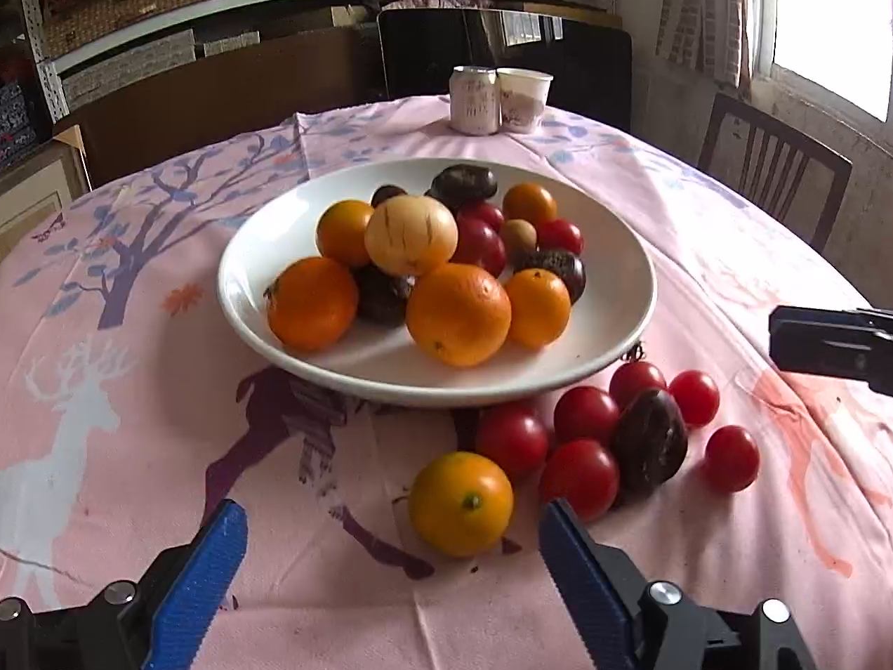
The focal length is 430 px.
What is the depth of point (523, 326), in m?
0.19
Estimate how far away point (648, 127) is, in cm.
120.3
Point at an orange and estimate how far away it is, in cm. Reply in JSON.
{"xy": [458, 309], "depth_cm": 17.6}
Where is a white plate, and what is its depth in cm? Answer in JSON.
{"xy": [376, 363], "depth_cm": 20.7}
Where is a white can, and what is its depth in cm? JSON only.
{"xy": [474, 96], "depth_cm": 43.5}
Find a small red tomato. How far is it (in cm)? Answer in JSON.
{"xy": [583, 474], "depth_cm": 14.2}
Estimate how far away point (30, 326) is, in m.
0.27
